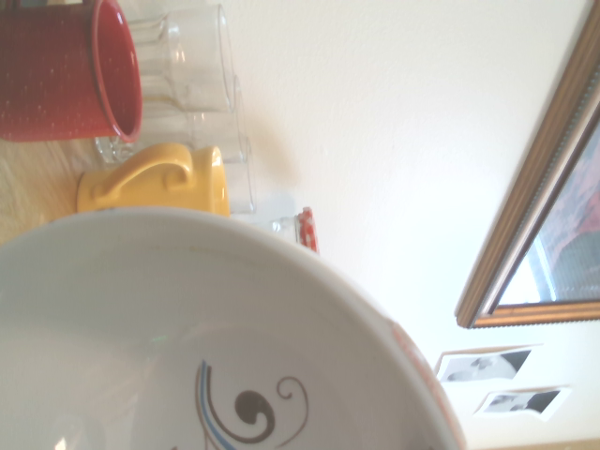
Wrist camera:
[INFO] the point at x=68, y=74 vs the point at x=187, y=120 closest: The point at x=68, y=74
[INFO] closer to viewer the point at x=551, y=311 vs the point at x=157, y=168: The point at x=157, y=168
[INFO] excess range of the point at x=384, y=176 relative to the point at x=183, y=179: 0.261 m
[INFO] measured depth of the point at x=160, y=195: 0.451 m
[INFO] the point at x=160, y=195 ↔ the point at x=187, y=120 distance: 0.108 m
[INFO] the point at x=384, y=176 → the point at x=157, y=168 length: 0.336 m
